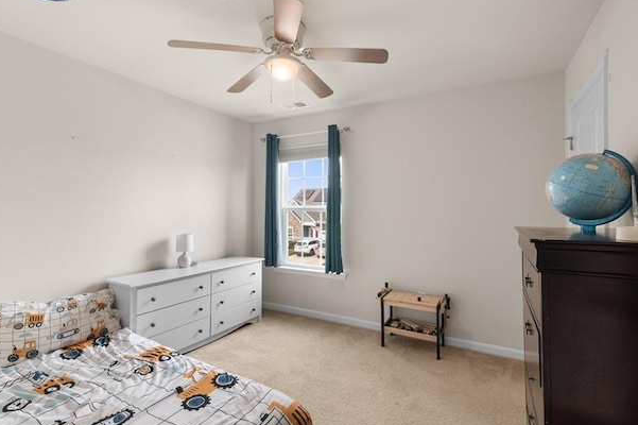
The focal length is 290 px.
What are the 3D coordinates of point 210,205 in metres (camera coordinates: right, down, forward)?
(-1.37, -0.09, 3.75)

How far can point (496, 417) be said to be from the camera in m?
1.94

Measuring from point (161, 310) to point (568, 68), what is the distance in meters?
4.10

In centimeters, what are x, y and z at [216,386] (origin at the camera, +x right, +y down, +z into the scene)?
(-56, 94, 159)

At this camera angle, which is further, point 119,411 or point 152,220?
point 152,220

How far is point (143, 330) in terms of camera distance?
2519 millimetres

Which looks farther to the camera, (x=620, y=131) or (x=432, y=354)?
(x=432, y=354)

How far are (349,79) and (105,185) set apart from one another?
2469 millimetres

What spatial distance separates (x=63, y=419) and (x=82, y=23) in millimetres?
2376

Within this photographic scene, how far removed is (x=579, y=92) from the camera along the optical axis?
6.94 ft

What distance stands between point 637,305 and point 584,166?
1.57 ft

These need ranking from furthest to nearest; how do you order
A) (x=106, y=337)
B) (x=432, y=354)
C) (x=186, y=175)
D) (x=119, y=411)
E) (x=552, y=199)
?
(x=186, y=175) > (x=432, y=354) > (x=106, y=337) > (x=119, y=411) > (x=552, y=199)

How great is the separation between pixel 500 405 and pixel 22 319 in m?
3.37

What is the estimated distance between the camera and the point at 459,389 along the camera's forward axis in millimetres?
2249

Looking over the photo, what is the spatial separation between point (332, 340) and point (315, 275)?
2.86 feet

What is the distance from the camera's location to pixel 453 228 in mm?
3006

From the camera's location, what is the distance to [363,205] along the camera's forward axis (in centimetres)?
348

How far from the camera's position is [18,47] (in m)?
2.23

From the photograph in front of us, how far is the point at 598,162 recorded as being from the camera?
3.35 feet

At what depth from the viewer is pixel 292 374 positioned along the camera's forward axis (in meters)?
2.49

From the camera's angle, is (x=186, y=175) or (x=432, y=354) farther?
(x=186, y=175)

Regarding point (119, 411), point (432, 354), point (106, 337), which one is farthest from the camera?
point (432, 354)

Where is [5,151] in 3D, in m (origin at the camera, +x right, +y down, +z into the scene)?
(-2.27, -0.44, 2.17)
